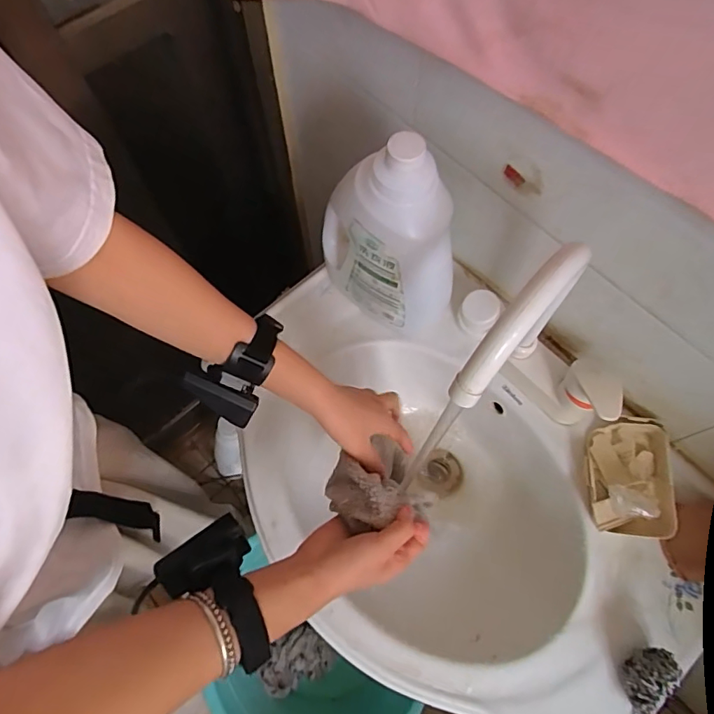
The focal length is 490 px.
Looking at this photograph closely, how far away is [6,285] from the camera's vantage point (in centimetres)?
24.1

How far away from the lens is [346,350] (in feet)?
2.112

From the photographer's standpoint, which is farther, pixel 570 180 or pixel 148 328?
pixel 570 180

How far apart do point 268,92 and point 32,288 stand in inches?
23.26

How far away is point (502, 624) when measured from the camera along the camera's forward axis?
0.525m

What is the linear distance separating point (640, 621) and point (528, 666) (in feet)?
0.425

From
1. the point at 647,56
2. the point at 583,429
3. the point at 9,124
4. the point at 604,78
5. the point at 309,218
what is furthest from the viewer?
the point at 309,218

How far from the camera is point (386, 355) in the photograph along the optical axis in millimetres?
645

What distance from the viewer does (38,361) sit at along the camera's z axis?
263 mm

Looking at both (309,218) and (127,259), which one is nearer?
(127,259)

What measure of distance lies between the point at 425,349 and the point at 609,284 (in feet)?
0.732

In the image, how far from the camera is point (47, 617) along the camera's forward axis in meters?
0.372

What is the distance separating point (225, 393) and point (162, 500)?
248 millimetres

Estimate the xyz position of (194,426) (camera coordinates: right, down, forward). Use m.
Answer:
(-0.430, 0.184, 1.294)

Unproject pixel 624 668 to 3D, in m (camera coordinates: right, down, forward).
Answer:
(0.262, 0.305, 0.479)

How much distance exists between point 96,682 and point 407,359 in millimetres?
460

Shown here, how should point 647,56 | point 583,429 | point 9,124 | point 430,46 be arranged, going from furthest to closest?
point 583,429
point 430,46
point 647,56
point 9,124

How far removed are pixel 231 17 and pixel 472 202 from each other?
0.385m

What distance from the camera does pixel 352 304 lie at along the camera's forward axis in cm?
65.6

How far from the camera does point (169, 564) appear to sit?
37.6 centimetres

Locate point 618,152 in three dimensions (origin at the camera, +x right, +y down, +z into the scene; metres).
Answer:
(0.193, -0.151, 0.362)

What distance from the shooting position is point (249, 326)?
0.397 metres

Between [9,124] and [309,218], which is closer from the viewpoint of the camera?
[9,124]
